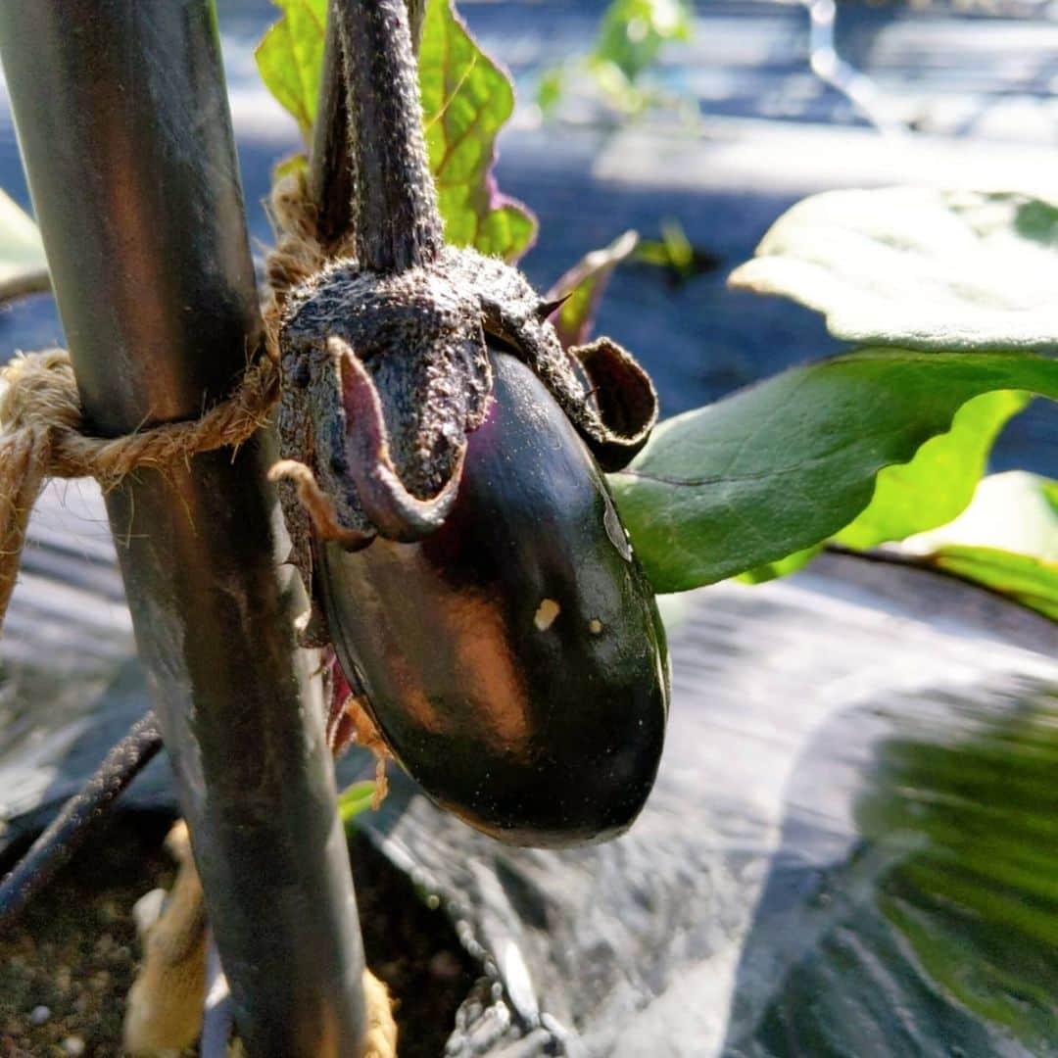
the glossy purple eggplant at (513, 638) z distance from camera ... 242 millimeters.
depth to the eggplant calyx at (379, 462) ... 221 millimeters.
point (399, 585) range from camera ... 240 millimeters.
